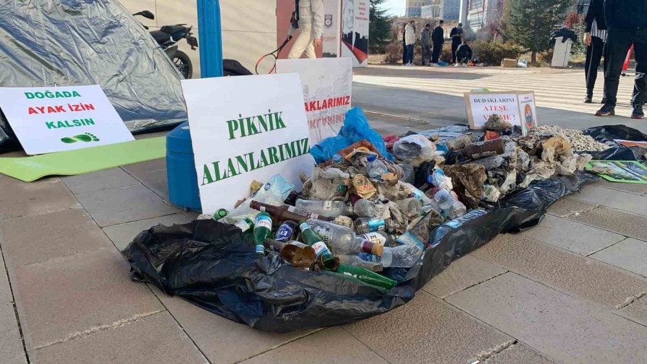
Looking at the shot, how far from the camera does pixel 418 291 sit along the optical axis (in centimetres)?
250

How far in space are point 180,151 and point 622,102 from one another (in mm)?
9940

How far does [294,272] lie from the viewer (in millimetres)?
2293

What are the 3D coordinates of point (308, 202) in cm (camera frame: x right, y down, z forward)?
(-10, 14, 330)

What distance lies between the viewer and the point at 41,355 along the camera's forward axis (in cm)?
194

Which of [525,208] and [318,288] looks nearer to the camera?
[318,288]

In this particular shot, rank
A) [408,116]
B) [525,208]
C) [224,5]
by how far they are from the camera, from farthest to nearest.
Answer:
[224,5], [408,116], [525,208]

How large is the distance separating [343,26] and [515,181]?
18.4 metres

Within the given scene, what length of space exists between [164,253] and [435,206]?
6.13 feet

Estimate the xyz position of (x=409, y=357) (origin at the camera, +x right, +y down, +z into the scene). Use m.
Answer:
(0.36, 0.72, 1.99)

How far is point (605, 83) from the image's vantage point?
7.90 meters

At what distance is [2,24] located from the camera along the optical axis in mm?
5594

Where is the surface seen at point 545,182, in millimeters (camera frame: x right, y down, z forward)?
(1879, 0, 4094)

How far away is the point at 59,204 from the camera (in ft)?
12.0

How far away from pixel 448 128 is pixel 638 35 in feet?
11.5

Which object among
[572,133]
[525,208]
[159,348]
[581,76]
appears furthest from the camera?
[581,76]

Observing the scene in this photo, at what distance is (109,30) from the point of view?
655 cm

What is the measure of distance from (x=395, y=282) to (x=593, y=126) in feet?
20.1

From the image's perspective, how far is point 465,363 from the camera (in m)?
1.96

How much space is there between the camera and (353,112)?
4.13m

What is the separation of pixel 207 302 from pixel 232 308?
186 mm

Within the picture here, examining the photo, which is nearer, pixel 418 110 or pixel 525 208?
pixel 525 208

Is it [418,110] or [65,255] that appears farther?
[418,110]
